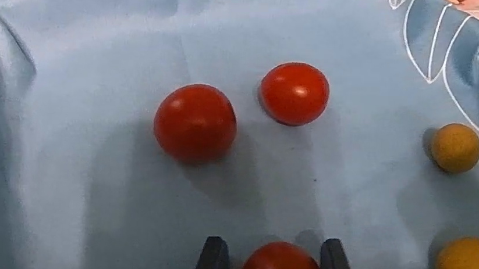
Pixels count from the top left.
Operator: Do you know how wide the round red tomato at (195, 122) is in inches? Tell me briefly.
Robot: Best guess: 1.2 in.
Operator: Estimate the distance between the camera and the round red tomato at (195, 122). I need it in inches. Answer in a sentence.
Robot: Its depth is about 5.0 in.
